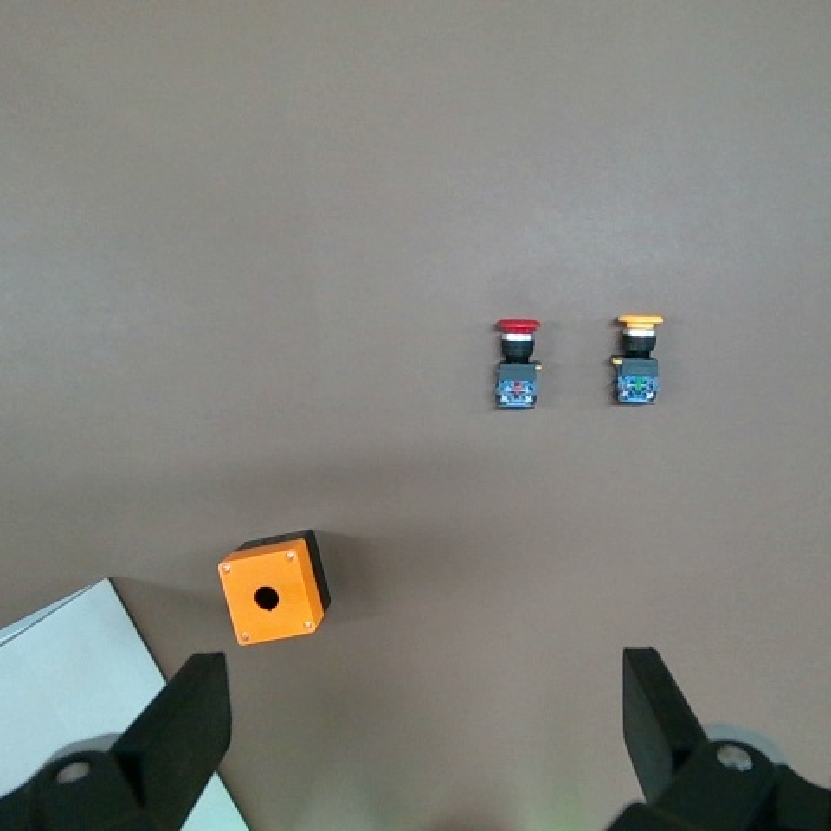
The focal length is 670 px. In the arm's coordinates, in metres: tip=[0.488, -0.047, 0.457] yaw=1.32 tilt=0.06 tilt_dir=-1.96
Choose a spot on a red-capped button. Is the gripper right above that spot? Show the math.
Red-capped button: pixel (509, 324)
Where the gripper would land: (481, 428)
Gap right in the image: about 0.026 m
Gap up in the image: about 0.095 m
Image right, in the arm's axes = (cos(yaw), sin(yaw)) = (cos(1.32), sin(1.32)) = (0.248, 0.969)
Image up, in the arm's axes = (-sin(yaw), cos(yaw)) = (-0.969, 0.248)
Move = gap right * image right + gap up * image up = 0.026 * (0.248, 0.969) + 0.095 * (-0.969, 0.248) = (-0.086, 0.049) m
New position = tip + move = (0.488, -0.047) + (-0.086, 0.049) = (0.402, 0.002) m
Length of the move = sqrt((-0.086)^2 + 0.049^2) = 0.099 m
Lined up (within 0.02 m)? 0.099 >= 0.02, so no
